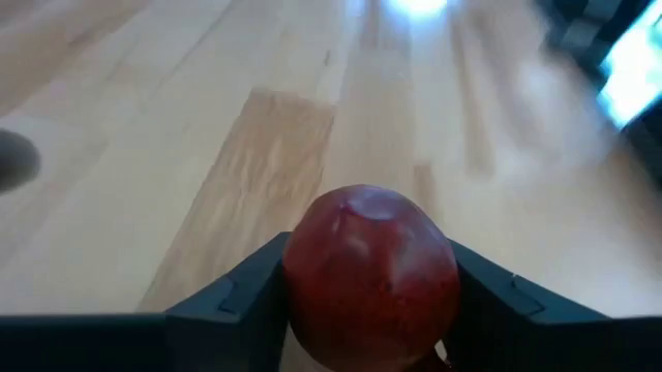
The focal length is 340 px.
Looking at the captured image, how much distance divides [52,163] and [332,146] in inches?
4.46

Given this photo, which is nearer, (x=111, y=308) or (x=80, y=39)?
(x=111, y=308)

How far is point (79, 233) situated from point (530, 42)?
0.338m

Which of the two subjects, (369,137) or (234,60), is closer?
(369,137)

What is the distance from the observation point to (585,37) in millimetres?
284

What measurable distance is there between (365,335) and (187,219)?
0.082m

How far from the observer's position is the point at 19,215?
4.43 inches

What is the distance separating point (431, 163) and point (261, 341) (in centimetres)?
12.4

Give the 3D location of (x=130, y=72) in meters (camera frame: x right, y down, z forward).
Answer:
(-0.103, -0.060, 0.170)

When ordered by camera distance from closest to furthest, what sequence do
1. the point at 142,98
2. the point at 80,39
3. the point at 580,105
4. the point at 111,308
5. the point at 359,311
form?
the point at 359,311, the point at 111,308, the point at 142,98, the point at 80,39, the point at 580,105

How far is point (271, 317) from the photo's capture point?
0.242ft

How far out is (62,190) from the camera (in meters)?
0.121

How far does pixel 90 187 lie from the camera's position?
0.406 ft

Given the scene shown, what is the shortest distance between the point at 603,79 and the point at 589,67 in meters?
0.015

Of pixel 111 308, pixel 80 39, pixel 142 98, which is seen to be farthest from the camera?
pixel 80 39

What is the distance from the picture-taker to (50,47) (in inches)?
6.76

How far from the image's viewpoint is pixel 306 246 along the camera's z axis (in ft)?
0.258

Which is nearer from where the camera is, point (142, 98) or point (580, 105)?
point (142, 98)

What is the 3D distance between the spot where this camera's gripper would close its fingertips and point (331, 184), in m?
0.043

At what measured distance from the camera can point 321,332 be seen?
0.074 metres

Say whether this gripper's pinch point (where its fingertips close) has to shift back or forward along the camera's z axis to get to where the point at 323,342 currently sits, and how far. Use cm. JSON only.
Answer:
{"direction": "back", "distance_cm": 3.5}

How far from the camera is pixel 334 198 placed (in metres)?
0.084

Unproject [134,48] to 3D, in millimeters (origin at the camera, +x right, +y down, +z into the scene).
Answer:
(-110, -78, 184)

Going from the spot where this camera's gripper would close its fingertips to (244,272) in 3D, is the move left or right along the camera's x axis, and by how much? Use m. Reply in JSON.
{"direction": "left", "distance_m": 0.030}

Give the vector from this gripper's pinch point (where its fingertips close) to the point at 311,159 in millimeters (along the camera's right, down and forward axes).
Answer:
(-20, -33, 43)

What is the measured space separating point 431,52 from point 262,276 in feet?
0.735

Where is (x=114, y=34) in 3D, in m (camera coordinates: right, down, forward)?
(-0.124, -0.088, 0.188)
